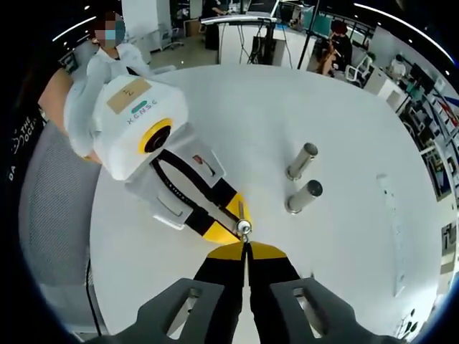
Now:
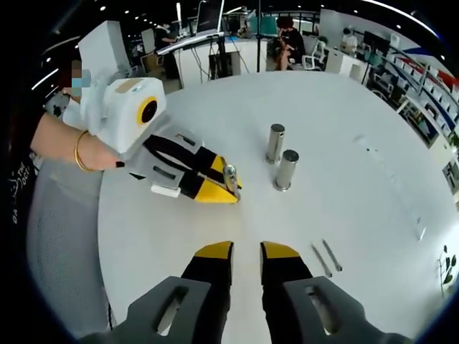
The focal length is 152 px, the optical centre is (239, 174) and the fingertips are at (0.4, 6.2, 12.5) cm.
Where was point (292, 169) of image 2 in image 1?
[310, 200]
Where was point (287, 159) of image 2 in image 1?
[310, 191]
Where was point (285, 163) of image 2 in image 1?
[307, 193]
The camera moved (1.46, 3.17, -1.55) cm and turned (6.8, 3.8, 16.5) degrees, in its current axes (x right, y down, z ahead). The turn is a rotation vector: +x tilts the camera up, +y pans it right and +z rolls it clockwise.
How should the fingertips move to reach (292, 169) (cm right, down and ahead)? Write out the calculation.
Same point in image 1: (310, 200)
Lens distortion: small
With the camera's turn undone = (310, 200) rotated by (-6.8, -3.8, -16.5) degrees = (306, 198)
Parallax in y = 198 - 169 = 29 px
Pixels from centre = 198 - 174 = 24 px
Depth = (focal length * move down - pixels from centre * move ahead) / parallax = (152 * 3.17 - 24 * (-1.55)) / 29 = (481.84 - (-37.2)) / 29 = 519.04 / 29 = 17.9 cm
Right of the camera ~ 6.5 cm
Down from the camera ~ -0.6 cm
From the fingertips = (right, down, depth) - fingertips = (6.5, -0.6, 17.9) - (0.4, 6.2, 12.5) = (6.1, -6.8, 5.4) cm
Between the fingers? no
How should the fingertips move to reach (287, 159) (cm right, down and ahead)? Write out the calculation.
Same point in image 1: (310, 191)
Lens distortion: small
With the camera's turn undone = (310, 191) rotated by (-6.8, -3.8, -16.5) degrees = (303, 189)
Parallax in y = 189 - 159 = 30 px
Pixels from centre = 189 - 174 = 15 px
Depth = (focal length * move down - pixels from centre * move ahead) / parallax = (152 * 3.17 - 15 * (-1.55)) / 30 = (481.84 - (-23.25)) / 30 = 505.09 / 30 = 16.8 cm
Right of the camera ~ 5.5 cm
Down from the camera ~ -1.8 cm
From the fingertips = (right, down, depth) - fingertips = (5.5, -1.8, 16.8) - (0.4, 6.2, 12.5) = (5.1, -8.0, 4.3) cm
Between the fingers? no
